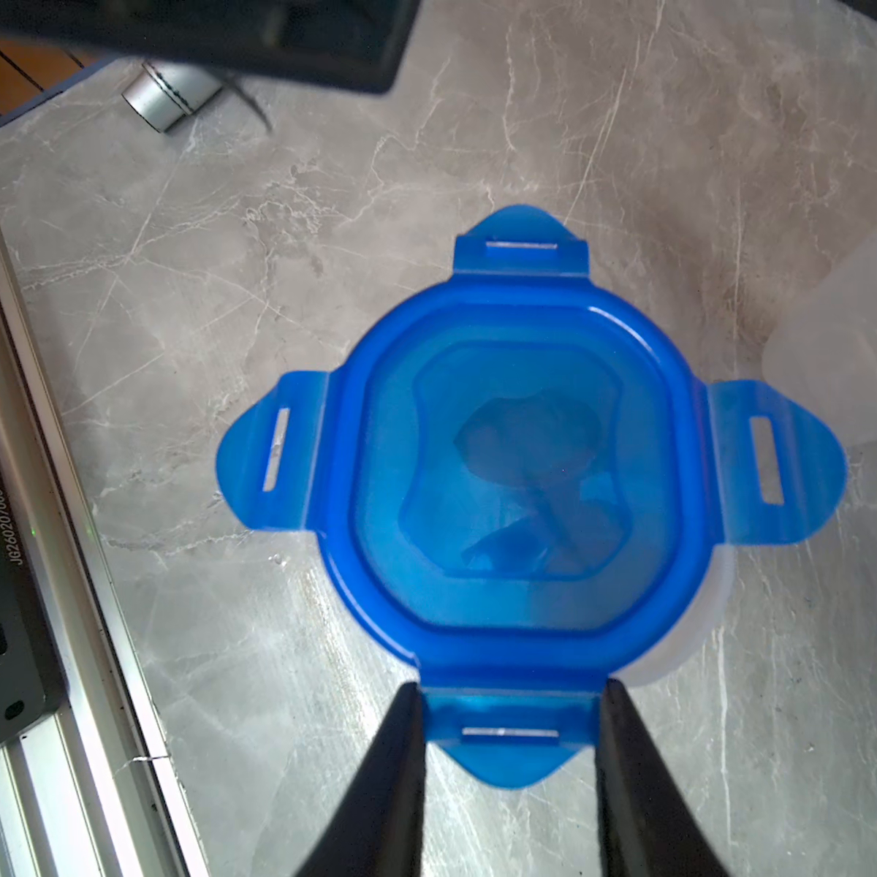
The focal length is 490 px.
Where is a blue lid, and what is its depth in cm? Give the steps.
Position in the image: (514, 470)
Opposite edges: (379, 321), (670, 627)
Size in pixels = √((670 - 379)² + (627 - 321)²) = 422 px
Real size ≈ 8.3 cm
Depth = focal length × real size / size in pixels = 490 × 8.3 / 422 = 9.6 cm
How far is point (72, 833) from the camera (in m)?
0.240
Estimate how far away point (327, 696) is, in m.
0.241
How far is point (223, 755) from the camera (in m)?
0.240
